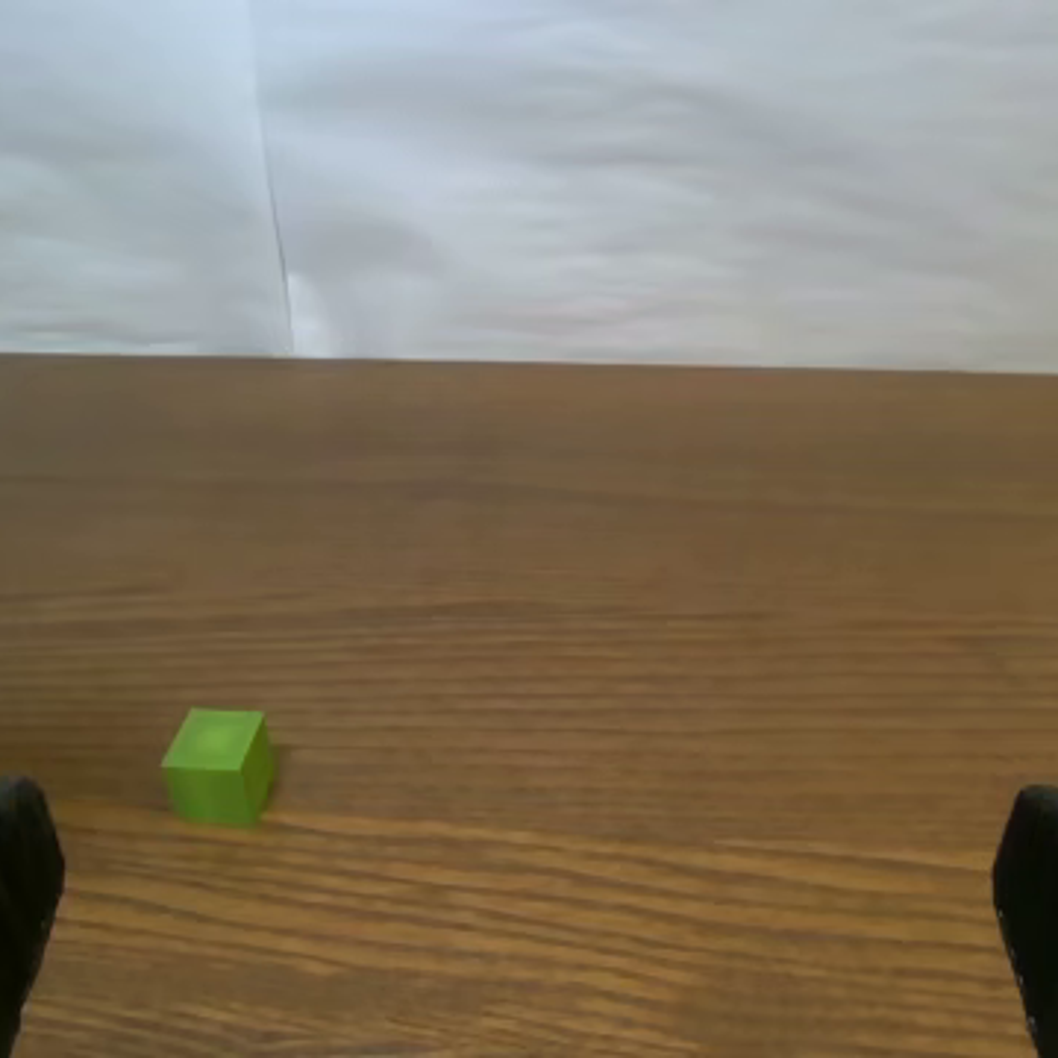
Q1. Can you estimate how wide the green cube actually is in mm?
A1. Roughly 36mm.

Q2. From the camera, how far is the green cube in mm?
A2. Roughly 305mm.

